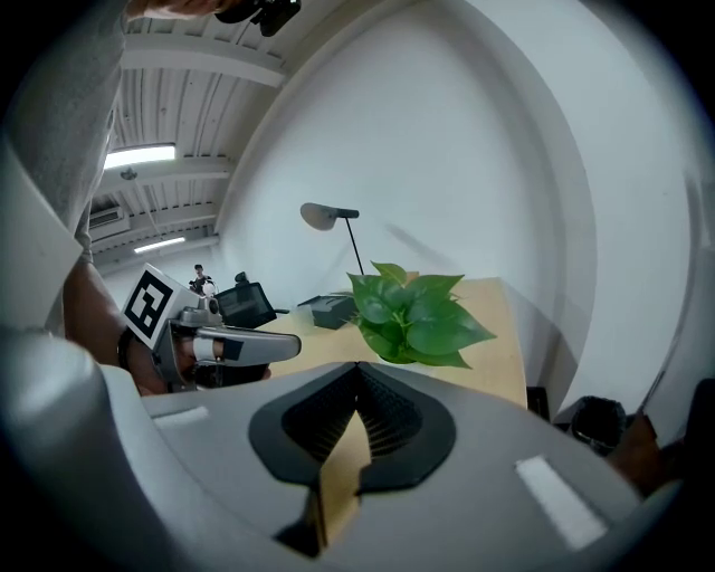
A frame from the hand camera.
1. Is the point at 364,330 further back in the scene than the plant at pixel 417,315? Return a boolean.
True
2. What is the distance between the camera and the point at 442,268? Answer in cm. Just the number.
77.1
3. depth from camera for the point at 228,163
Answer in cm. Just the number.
182.0
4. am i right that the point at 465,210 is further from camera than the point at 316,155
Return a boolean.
False
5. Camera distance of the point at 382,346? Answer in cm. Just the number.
20.7
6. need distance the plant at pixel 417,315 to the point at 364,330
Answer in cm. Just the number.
7.1
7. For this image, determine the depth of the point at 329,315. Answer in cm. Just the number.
56.1
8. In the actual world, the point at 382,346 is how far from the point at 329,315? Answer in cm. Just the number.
37.9
